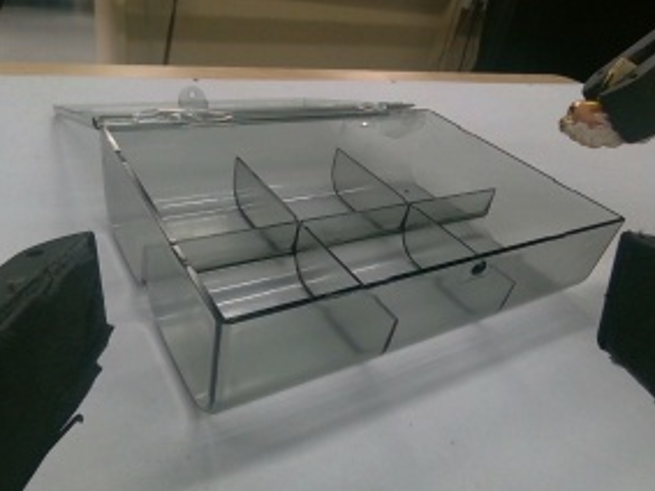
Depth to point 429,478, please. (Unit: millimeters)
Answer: 148 mm
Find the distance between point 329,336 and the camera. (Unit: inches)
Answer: 5.8 in
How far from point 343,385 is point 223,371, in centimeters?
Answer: 5.3 cm
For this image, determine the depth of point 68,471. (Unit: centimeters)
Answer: 12.6 cm
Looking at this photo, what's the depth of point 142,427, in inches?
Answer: 5.6 in
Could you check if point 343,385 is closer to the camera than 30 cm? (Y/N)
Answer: Y
